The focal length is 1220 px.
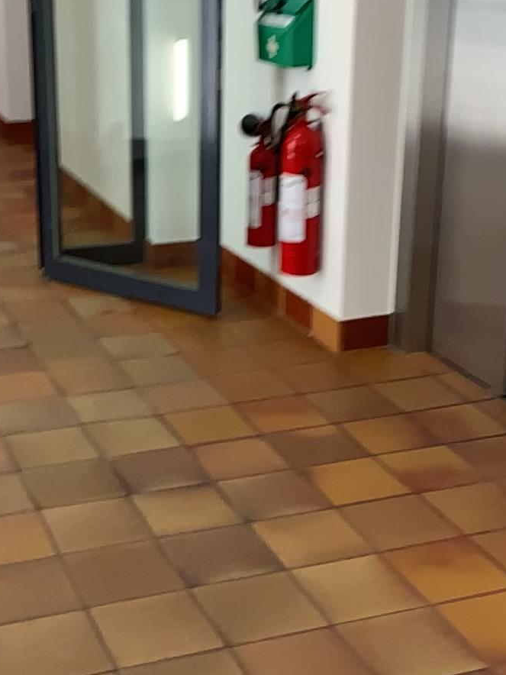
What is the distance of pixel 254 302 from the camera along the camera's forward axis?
4765mm

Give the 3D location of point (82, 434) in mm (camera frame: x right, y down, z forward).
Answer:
(-511, 291, 3646)

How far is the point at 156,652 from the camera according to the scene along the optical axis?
263cm

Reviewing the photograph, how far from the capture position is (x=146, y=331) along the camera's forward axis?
4.48 meters

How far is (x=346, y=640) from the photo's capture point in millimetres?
2702

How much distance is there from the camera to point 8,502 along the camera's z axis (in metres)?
3.23

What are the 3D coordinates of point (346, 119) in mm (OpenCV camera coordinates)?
(318, -745, 4153)

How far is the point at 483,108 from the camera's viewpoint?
13.2 feet

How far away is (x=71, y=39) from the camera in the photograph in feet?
15.8

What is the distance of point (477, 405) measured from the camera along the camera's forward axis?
3.97m

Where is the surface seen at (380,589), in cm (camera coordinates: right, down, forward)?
(30, 59, 290)

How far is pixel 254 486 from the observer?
3374 mm
